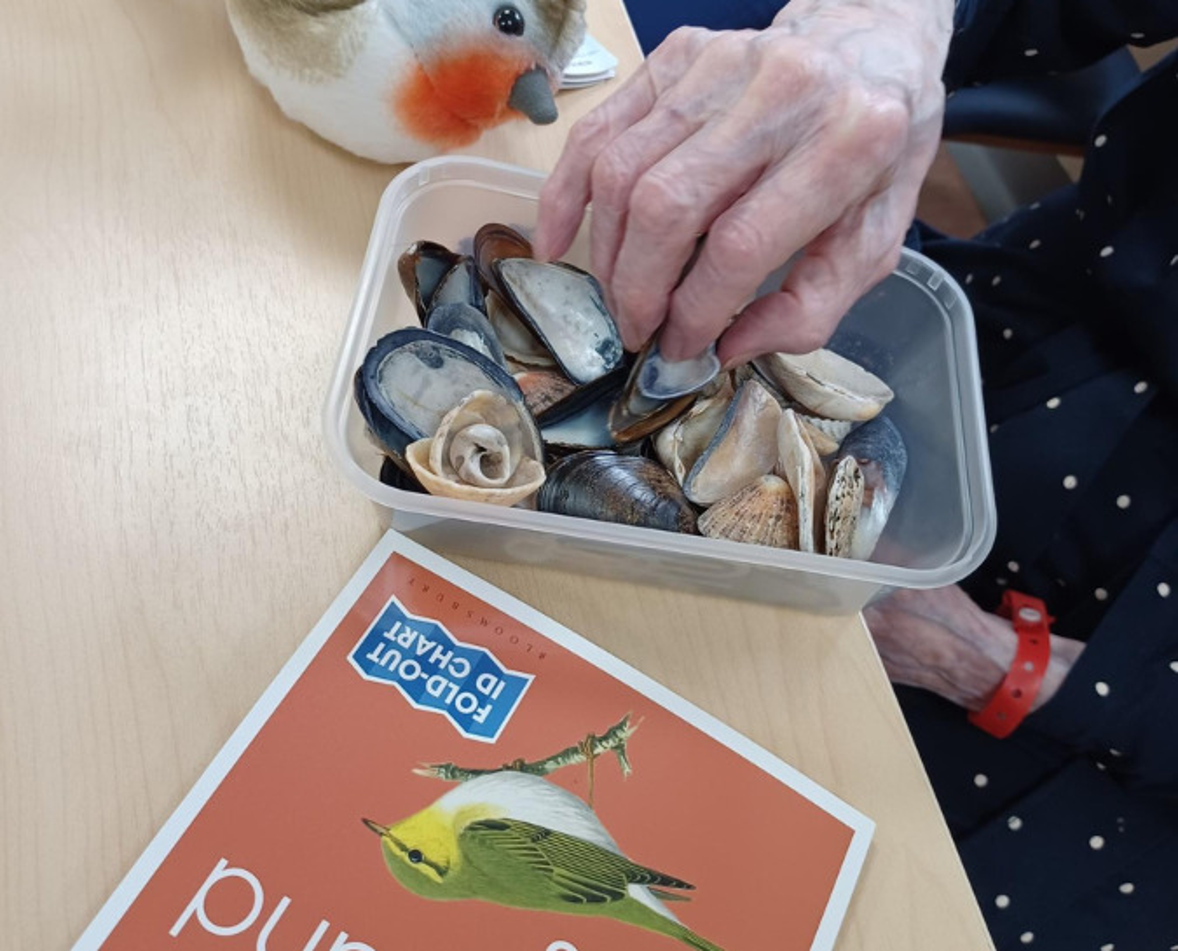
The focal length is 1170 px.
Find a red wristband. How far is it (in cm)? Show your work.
Location: (1020, 667)
Endpoints: (1000, 738), (1037, 599)
Size in the image = √((1037 − 1000)² + (738 − 599)²) = 144 px
Real size ≈ 4.9 cm
Distance from the camera = focal length × real size / size in the image = 1170 × 4.9 / 144 = 39.8 cm
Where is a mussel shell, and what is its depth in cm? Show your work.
Location: (421, 384)
Endpoints: (356, 403), (496, 363)
Size in the image = √((496 − 356)² + (403 − 363)²) = 146 px
Real size ≈ 3.7 cm
Distance from the camera = focal length × real size / size in the image = 1170 × 3.7 / 146 = 29.7 cm
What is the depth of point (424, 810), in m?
0.28
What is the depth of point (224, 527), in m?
0.30
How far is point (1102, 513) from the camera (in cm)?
41.0
